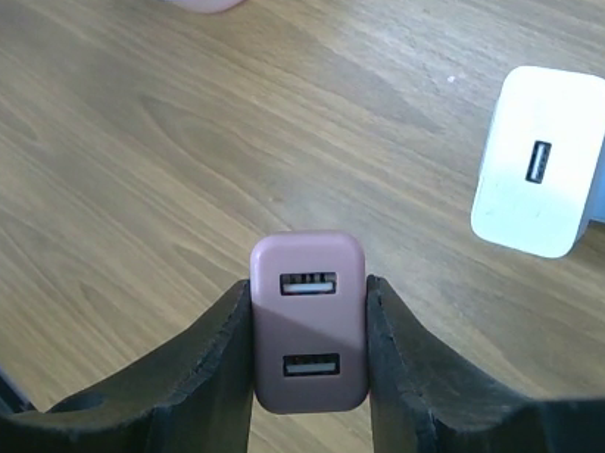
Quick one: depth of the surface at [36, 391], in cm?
From the lens, the surface at [36, 391] is about 43.7cm away.
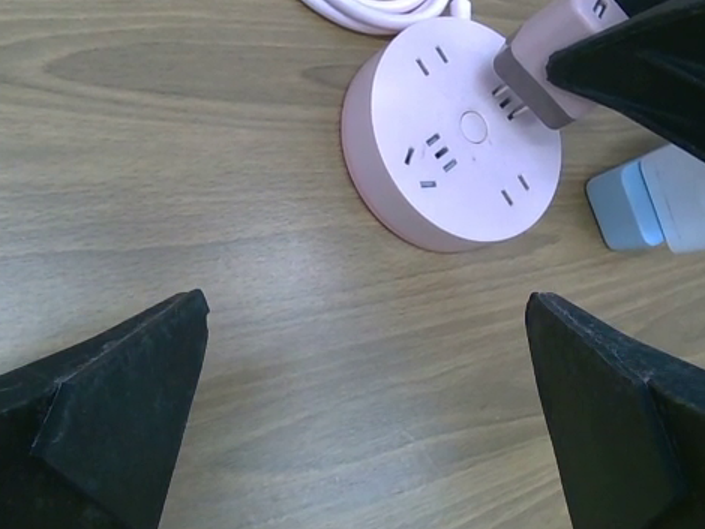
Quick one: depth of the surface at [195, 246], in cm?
From the lens, the surface at [195, 246] is about 21.9cm away.
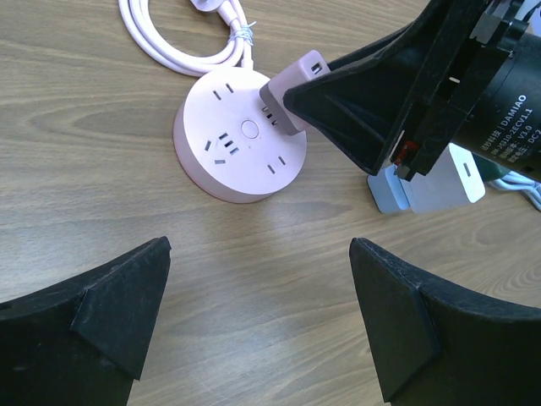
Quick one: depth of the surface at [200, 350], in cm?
From the lens, the surface at [200, 350] is about 22.5cm away.
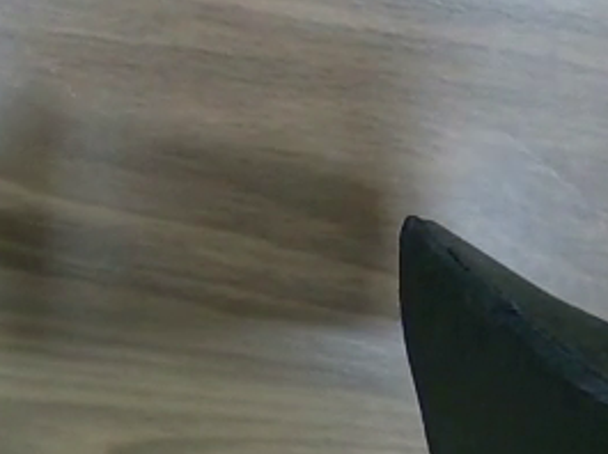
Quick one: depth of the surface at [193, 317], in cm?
From the lens, the surface at [193, 317] is about 17.0cm away.
